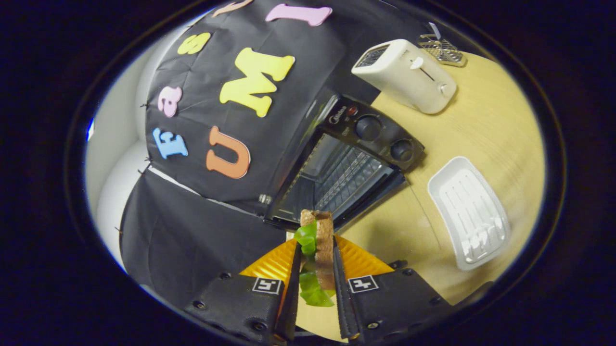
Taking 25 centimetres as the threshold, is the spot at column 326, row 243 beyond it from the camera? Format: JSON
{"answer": false}
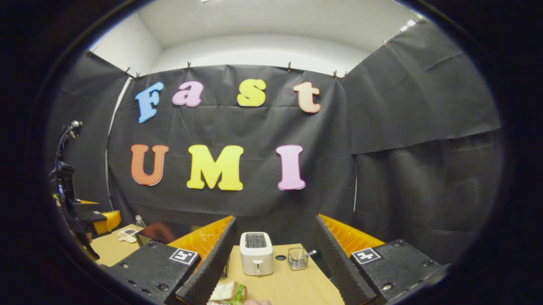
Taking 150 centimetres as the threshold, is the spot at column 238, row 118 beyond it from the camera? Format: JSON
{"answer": false}
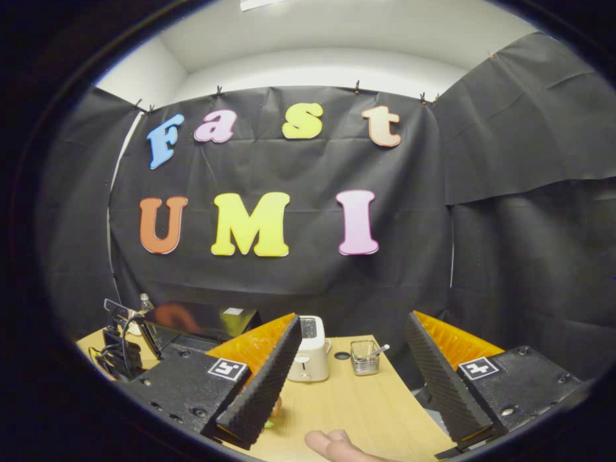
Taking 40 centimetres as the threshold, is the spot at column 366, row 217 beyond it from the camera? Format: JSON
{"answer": true}
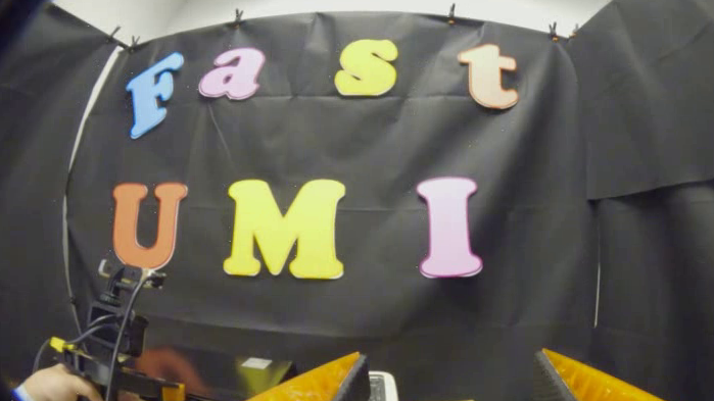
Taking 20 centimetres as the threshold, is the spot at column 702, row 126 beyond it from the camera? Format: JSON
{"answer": true}
